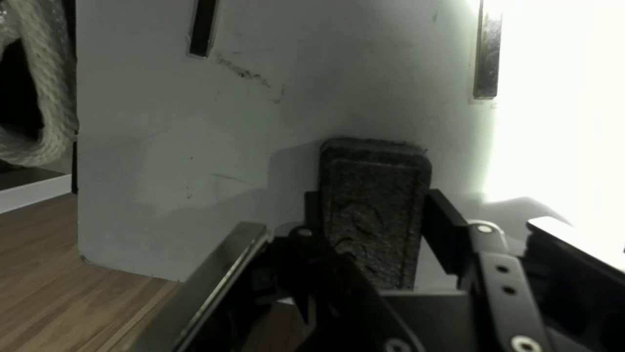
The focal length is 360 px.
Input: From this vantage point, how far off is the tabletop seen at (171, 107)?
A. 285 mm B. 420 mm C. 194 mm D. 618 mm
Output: C.
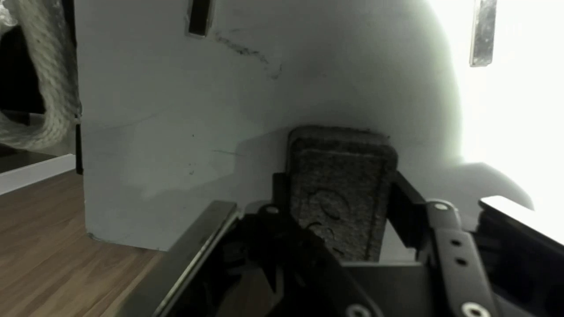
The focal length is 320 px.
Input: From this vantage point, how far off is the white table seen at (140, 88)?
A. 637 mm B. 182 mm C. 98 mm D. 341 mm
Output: B.
